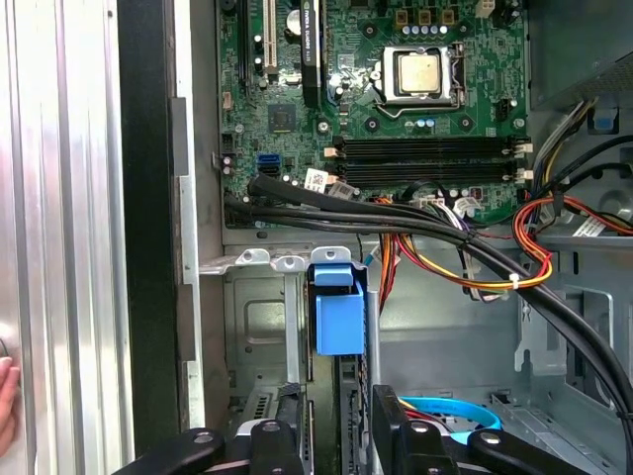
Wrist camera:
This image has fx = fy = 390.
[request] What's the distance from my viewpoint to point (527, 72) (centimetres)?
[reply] 31.7 centimetres
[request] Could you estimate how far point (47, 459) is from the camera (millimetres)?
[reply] 331 millimetres
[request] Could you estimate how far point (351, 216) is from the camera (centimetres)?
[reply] 24.1 centimetres
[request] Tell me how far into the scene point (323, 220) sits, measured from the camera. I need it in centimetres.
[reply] 24.3 centimetres
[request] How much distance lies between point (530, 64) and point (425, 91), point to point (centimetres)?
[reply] 9.4 centimetres
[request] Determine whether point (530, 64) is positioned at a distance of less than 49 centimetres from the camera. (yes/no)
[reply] yes
